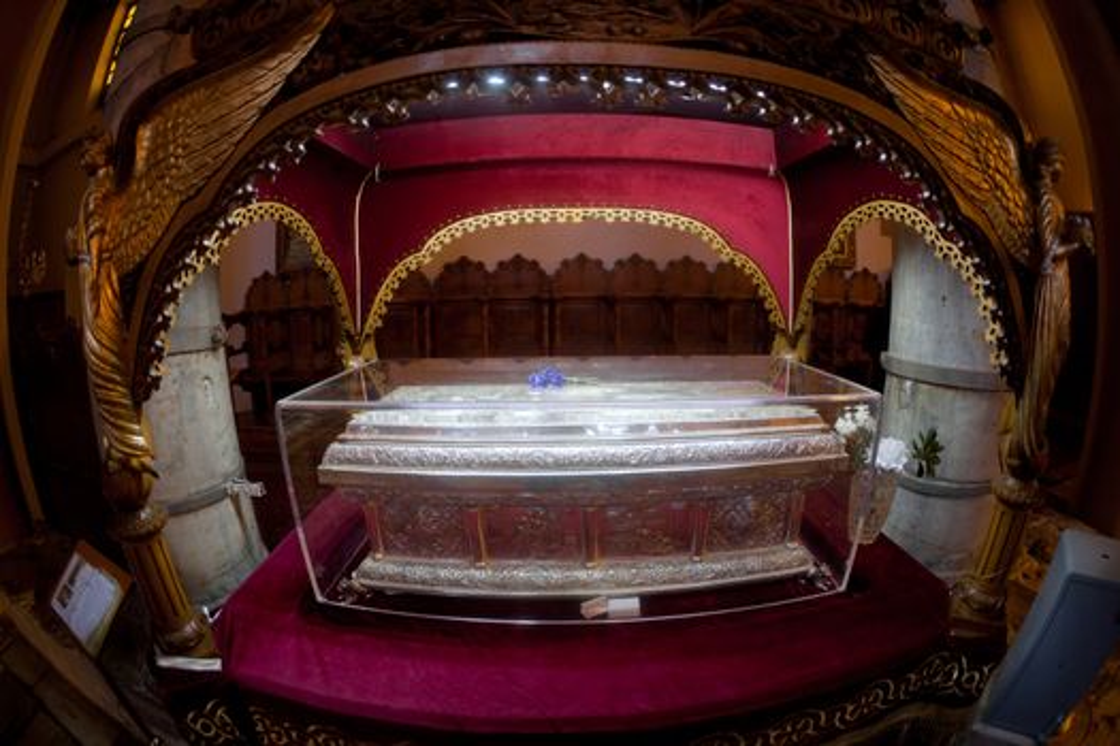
[INFO] camera distance the marble column at (946, 406) minus the glass display case at (577, 484): 0.6 m
[INFO] larger camera distance the surface at (395, 214) or the red carpeted platform: The surface at (395, 214)
[INFO] closest to lens, the surface at (920, 118) or the surface at (538, 576): The surface at (920, 118)
[INFO] est. distance the red carpeted platform at (574, 657) to the marble column at (946, 406): 1.9 m
[INFO] camera-to-flower vase distance: 1.9 m
[INFO] depth at the surface at (805, 101): 1.5 m
